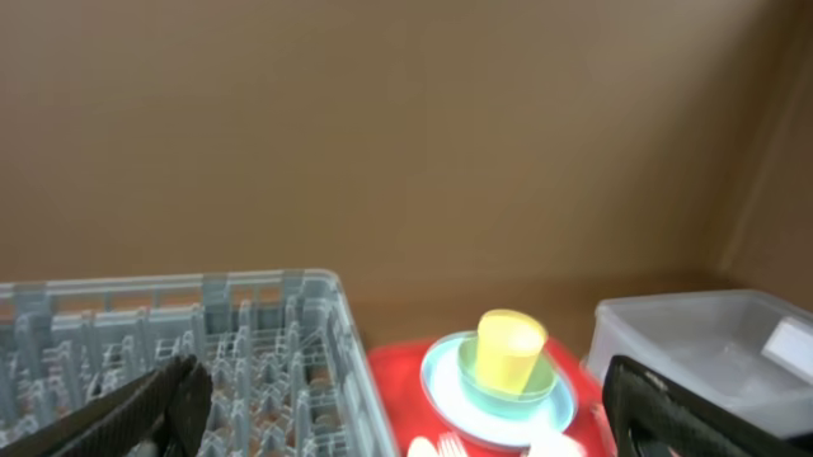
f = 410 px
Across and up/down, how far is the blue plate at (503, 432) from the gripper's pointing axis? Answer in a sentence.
In the tool frame, pointing the fingers straight at the blue plate at (503, 432) calls for a shift of 10.5 cm right and 32.1 cm down.
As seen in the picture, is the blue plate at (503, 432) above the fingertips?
No.
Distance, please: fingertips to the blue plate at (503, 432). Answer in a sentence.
The blue plate lies roughly 41.0 cm from the fingertips.
